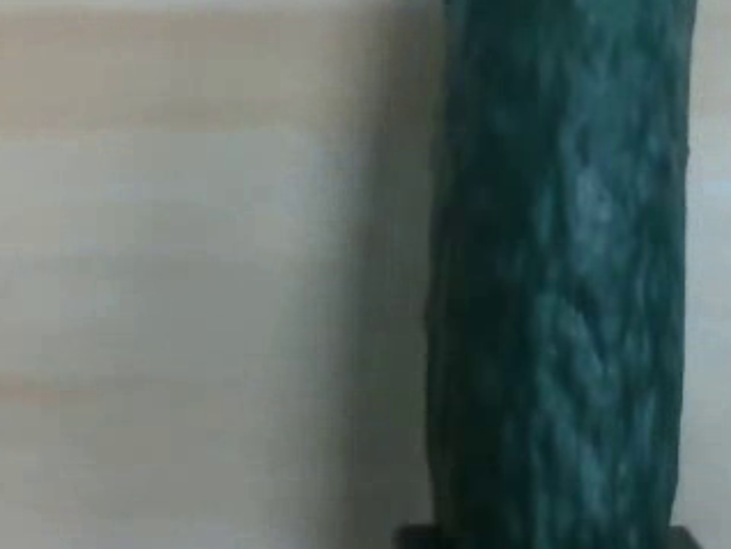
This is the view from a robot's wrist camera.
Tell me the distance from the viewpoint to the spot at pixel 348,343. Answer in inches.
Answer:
10.3 in
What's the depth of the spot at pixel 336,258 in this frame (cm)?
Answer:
26.6 cm
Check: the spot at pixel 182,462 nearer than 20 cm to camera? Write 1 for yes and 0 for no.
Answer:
0
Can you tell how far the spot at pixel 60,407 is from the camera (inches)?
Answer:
10.2 in
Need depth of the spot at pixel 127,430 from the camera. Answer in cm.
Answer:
25.8 cm
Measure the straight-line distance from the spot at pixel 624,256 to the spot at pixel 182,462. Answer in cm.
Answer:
11.7 cm
